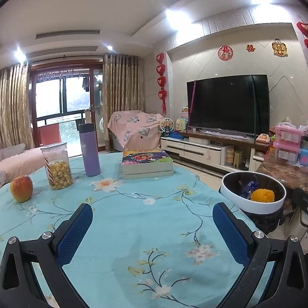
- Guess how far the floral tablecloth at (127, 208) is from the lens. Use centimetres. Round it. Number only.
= 31
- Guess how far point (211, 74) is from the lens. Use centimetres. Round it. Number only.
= 173
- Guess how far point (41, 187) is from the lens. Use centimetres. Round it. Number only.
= 41
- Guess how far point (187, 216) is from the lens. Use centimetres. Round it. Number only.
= 27
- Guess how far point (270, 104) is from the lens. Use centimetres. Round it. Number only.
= 118
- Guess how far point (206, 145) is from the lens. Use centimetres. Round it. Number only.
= 170
